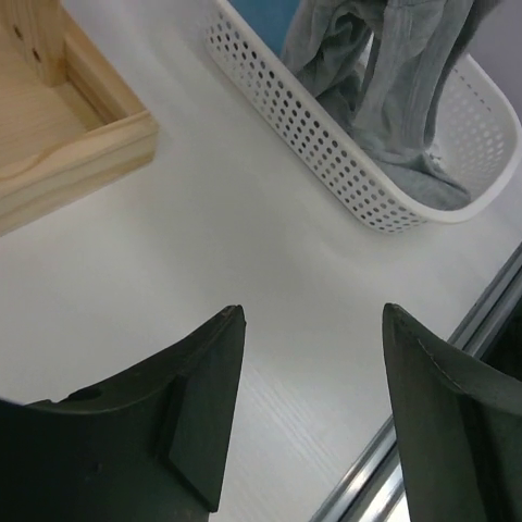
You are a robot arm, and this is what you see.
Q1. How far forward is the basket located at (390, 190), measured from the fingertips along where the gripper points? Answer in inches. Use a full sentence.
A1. The forward offset of the basket located at (390, 190) from the gripper's fingertips along the approach axis is 7 in.

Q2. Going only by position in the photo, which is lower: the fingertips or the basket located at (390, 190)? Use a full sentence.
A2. The fingertips are lower in the photo.

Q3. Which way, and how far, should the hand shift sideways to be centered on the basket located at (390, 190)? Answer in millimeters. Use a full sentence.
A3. The left/right displacement of the basket located at (390, 190) relative to the tool tip is 64 mm right.

